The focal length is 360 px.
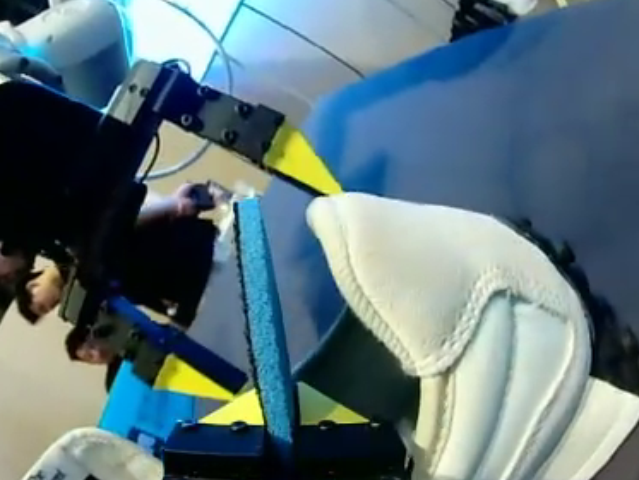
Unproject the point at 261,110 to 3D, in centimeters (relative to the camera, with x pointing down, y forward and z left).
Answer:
(-4.9, 13.0, 2.1)

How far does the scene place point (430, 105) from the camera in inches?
13.33

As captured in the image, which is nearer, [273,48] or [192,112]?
[192,112]

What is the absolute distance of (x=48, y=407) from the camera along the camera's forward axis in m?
1.749

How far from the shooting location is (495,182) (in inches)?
8.31

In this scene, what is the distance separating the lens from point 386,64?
200.5 centimetres

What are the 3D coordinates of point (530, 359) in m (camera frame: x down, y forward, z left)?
(0.029, 0.076, -0.053)

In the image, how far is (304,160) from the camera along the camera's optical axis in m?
0.130

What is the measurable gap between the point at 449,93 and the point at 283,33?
1844 millimetres

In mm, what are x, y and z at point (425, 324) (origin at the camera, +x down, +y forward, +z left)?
(18, 73, -23)

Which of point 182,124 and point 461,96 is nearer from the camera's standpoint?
point 182,124

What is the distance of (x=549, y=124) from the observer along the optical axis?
18.4 cm

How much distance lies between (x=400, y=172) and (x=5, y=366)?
2778 millimetres

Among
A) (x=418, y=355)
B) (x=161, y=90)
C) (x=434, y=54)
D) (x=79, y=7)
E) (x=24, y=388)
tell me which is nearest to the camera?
(x=418, y=355)

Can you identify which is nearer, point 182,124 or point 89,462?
point 89,462

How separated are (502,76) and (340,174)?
272 mm

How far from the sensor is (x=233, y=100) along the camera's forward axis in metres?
0.134

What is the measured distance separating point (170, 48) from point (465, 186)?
1739 millimetres

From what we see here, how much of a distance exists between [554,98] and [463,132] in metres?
0.089

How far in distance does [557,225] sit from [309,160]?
0.424 feet

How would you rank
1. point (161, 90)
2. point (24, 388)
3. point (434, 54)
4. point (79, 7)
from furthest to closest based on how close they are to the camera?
point (24, 388) > point (434, 54) > point (79, 7) > point (161, 90)

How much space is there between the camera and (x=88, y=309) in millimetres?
144

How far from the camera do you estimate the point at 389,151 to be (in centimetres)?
37.7
